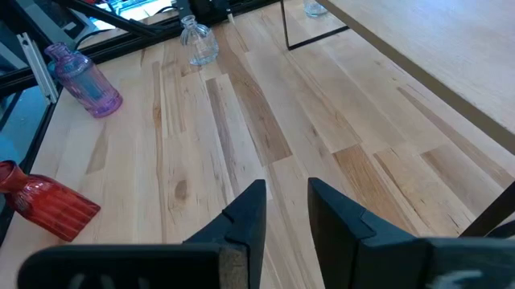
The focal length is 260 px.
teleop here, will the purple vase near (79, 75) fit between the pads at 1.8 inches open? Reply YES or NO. NO
